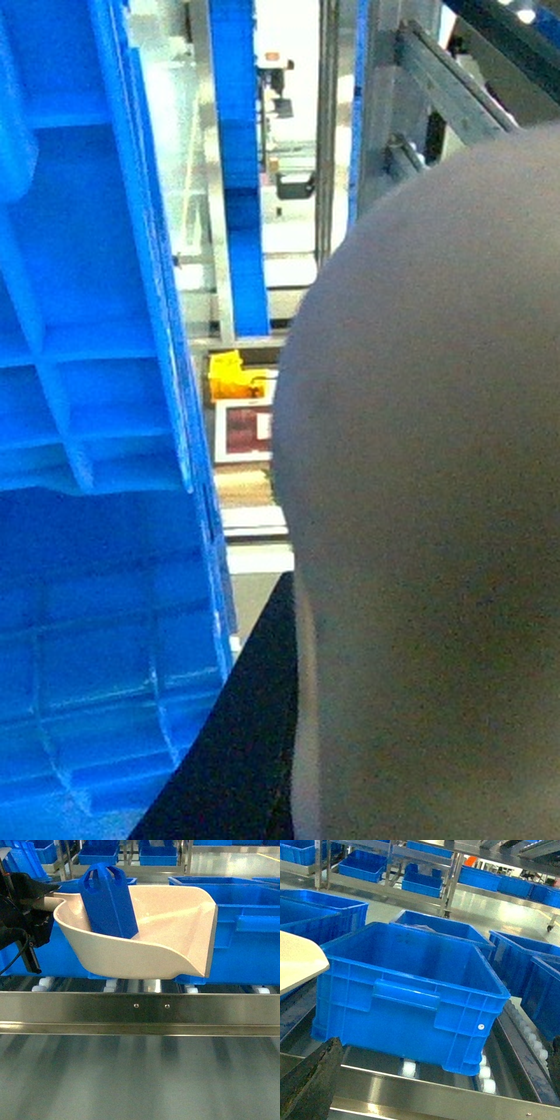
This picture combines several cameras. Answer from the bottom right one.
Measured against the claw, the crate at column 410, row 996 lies left.
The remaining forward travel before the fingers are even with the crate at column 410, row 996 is 9.3 in.
